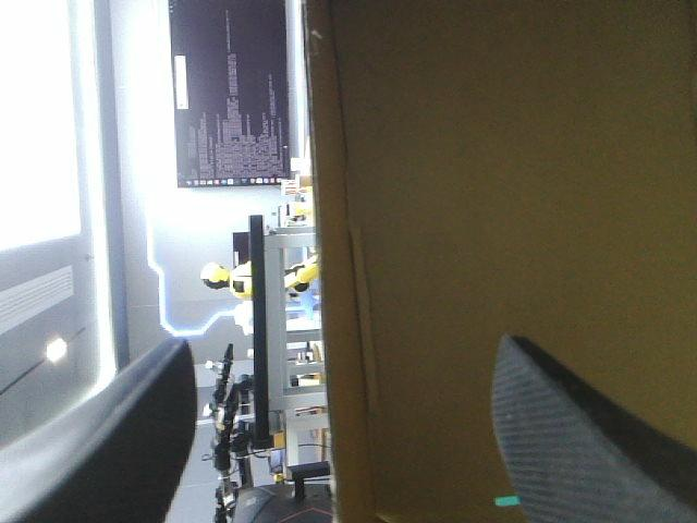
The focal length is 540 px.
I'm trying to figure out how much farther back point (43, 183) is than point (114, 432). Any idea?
3.71 m
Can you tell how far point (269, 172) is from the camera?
4.46 m
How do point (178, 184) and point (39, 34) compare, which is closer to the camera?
point (39, 34)
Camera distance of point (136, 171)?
4.46 m
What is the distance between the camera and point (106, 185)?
4.40 m
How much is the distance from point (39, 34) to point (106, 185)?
1.20 m
